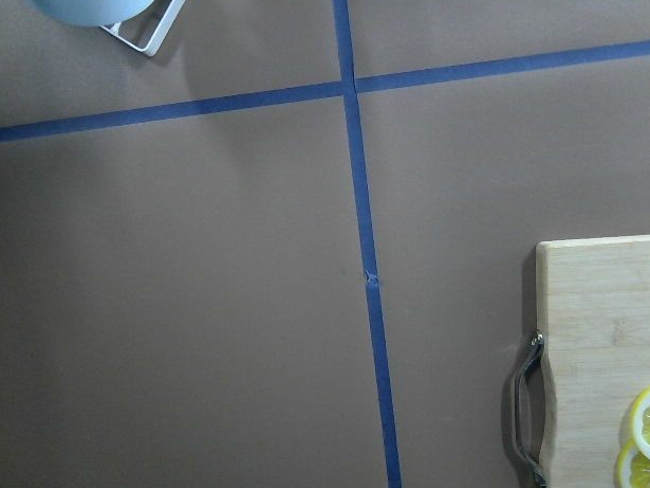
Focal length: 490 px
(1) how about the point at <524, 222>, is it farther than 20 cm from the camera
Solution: Yes.
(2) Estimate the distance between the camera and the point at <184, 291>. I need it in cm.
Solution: 36.2
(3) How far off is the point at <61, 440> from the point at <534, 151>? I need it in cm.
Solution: 41.2
